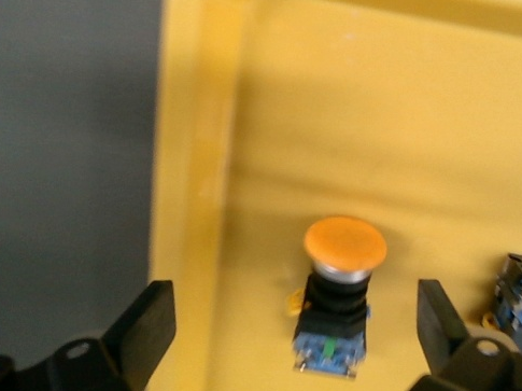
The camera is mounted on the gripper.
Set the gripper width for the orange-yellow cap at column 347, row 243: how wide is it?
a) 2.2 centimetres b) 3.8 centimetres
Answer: b
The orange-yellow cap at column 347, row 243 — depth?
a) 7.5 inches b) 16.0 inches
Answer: a
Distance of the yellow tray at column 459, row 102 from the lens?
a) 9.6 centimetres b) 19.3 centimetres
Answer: b
